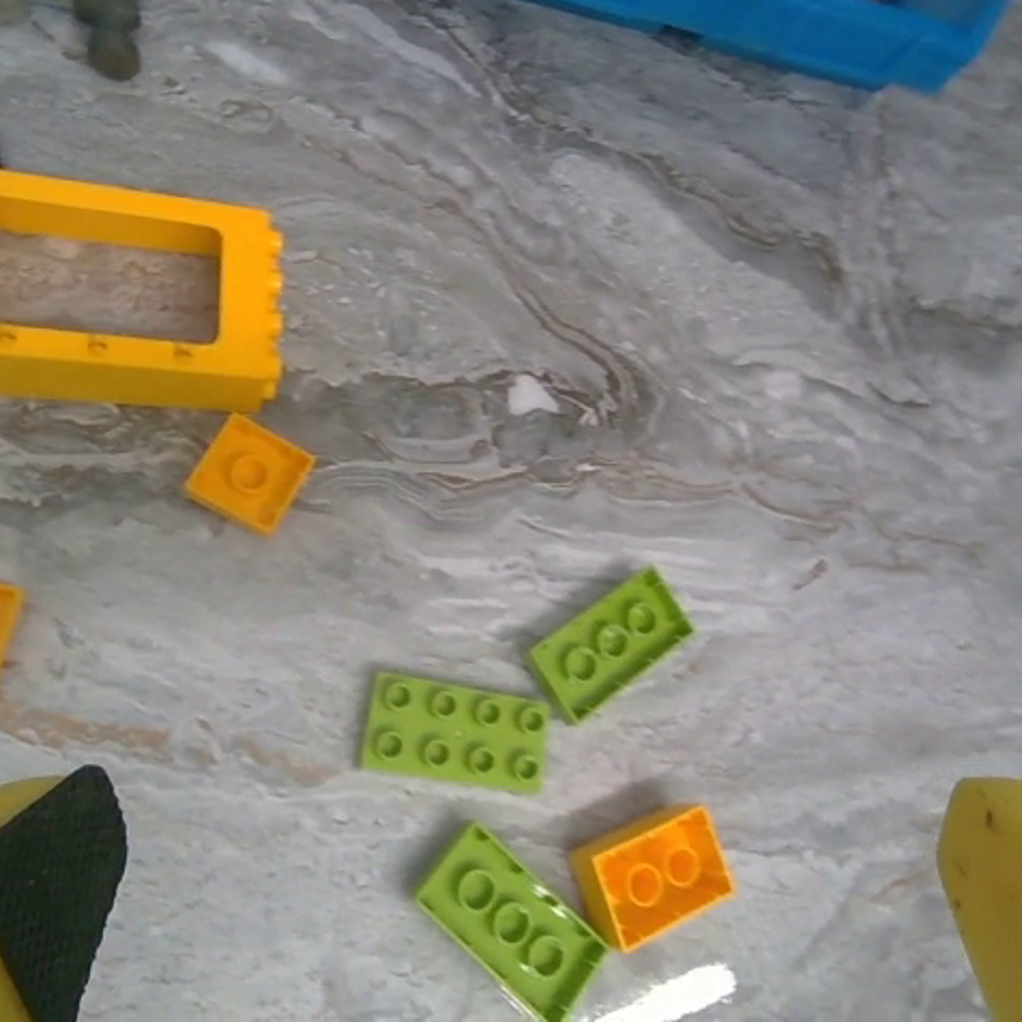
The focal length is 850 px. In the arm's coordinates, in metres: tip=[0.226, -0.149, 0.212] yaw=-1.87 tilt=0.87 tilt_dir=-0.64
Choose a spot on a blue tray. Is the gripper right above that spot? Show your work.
Blue tray: at (780, 24)
Going straight down, the gripper lands at: (288, 823)
Error right in the image ≈ 0.196 m
Error up in the image ≈ 0.375 m
Image right, in the arm's axes = (cos(yaw), sin(yaw)) = (cos(-1.87), sin(-1.87)) = (-0.295, -0.956)
Image up, in the arm's axes = (-sin(yaw), cos(yaw)) = (0.956, -0.295)
Move = error right · image right + error up · image up = 0.196 · (-0.295, -0.956) + 0.375 · (0.956, -0.295) = (0.301, -0.298) m
New position = tip + move = (0.226, -0.149) + (0.301, -0.298) = (0.527, -0.447) m
Distance to move = √(0.301² + (-0.298)²) = 0.424 m
Lined up (within 0.02 m)? 0.424 ≥ 0.02, so no
